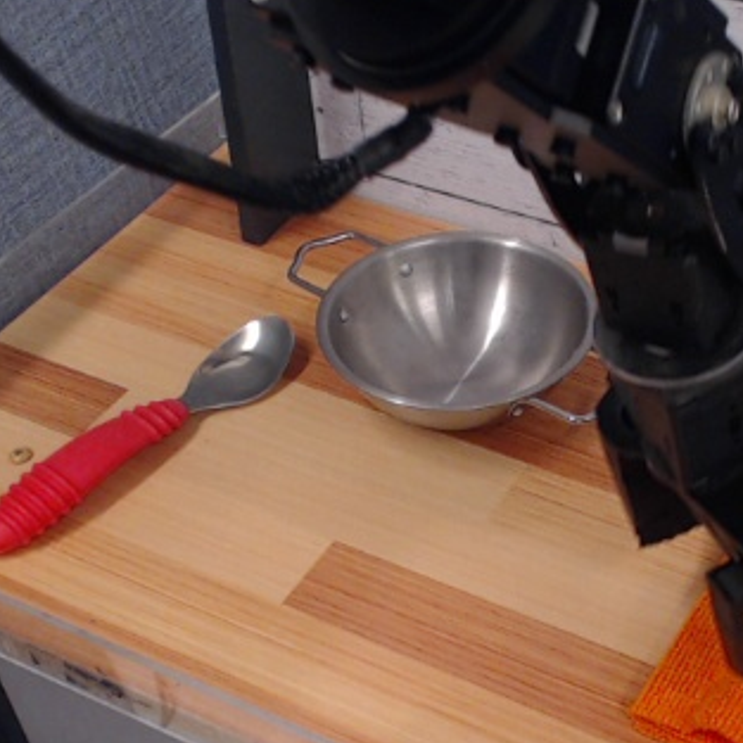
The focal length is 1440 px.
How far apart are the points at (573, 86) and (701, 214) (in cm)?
6.5
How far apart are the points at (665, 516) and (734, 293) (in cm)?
11.6
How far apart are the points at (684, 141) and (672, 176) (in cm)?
0.7
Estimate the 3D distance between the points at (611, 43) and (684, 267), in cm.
6.3
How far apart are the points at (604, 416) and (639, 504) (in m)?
0.03
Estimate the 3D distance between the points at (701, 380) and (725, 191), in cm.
5.3
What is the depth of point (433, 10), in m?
0.20
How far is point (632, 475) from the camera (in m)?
0.41
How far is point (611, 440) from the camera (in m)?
0.40
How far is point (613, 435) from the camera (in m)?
0.40
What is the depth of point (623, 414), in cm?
39.8
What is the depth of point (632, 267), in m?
0.31
